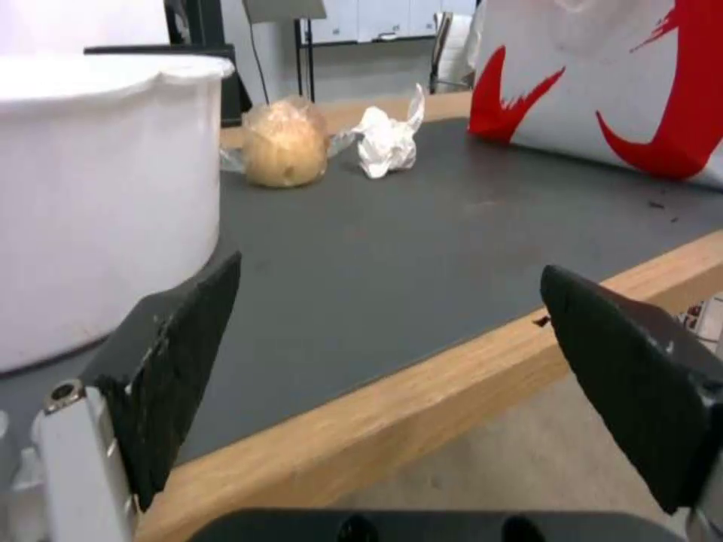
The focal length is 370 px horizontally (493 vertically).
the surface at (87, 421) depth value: 0.064 m.
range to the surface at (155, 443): 0.077 m.
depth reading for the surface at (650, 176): 0.362 m.
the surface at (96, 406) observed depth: 0.067 m.
